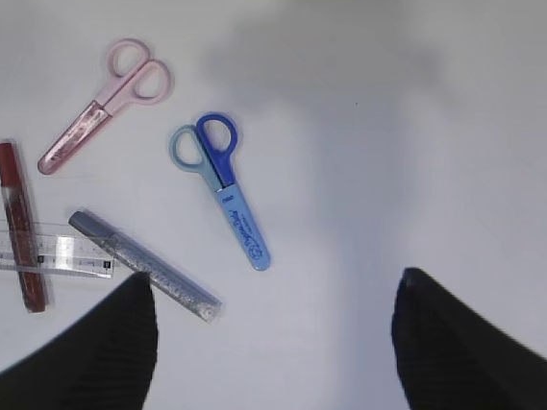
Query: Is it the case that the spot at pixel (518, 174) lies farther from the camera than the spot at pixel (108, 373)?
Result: yes
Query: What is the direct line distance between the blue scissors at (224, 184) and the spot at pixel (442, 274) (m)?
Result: Around 0.175 meters.
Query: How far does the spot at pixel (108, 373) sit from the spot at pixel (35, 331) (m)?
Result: ~0.331 meters
